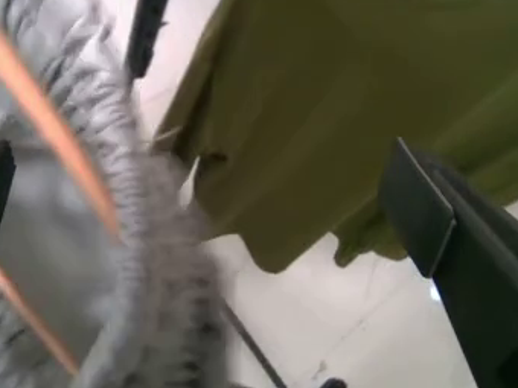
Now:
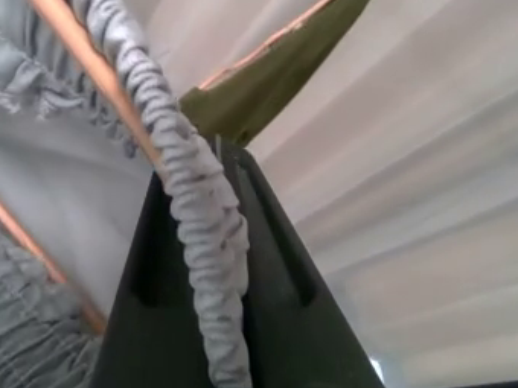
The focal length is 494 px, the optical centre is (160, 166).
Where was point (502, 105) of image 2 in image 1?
out of view
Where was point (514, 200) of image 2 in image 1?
out of view
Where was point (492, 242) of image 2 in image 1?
out of view
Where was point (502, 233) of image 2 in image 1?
out of view
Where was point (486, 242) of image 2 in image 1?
out of view
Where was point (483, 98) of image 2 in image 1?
out of view
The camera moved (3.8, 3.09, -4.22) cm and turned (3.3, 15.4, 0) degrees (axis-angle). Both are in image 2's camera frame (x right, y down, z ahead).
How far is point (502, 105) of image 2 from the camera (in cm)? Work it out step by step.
Match in image 1: out of view, so can't triangulate
Depth by eye ≈ 92.8 cm
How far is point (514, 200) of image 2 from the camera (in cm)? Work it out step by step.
Match in image 1: out of view, so can't triangulate
Depth by eye ≈ 98.2 cm
